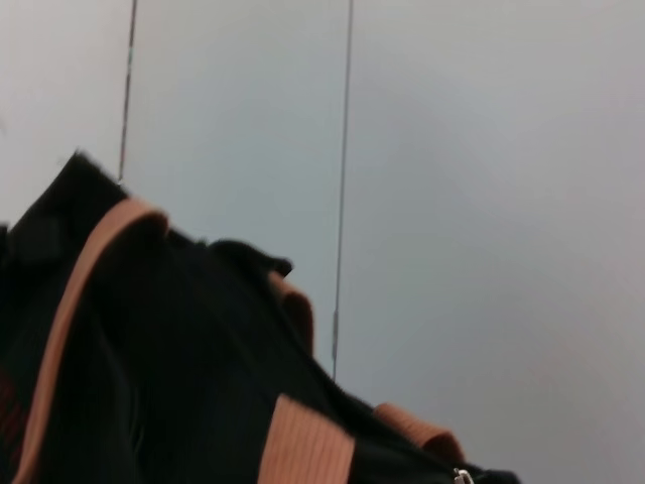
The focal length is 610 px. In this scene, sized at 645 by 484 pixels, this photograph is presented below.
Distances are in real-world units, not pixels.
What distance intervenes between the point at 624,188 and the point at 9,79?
0.632 metres

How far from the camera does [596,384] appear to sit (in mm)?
460

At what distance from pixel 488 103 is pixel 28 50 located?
51.2 cm

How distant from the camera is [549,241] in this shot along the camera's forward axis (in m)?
0.482

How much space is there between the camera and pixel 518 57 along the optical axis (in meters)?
0.504

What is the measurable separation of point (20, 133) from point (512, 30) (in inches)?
20.97

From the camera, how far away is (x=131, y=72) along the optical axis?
2.456 ft

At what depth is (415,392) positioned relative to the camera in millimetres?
529

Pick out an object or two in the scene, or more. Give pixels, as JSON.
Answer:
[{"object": "bag", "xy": [151, 383]}]

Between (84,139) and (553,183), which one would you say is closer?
(553,183)

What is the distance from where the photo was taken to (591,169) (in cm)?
47.1

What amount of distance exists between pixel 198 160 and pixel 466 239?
1.077ft

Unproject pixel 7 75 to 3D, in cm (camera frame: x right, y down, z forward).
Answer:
(-35.6, -18.6, 68.1)

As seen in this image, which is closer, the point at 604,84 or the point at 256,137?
the point at 604,84

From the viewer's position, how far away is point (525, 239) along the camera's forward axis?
0.491 metres

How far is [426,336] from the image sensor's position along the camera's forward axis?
527mm

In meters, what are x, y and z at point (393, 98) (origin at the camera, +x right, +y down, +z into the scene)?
(0.059, -0.134, 0.563)
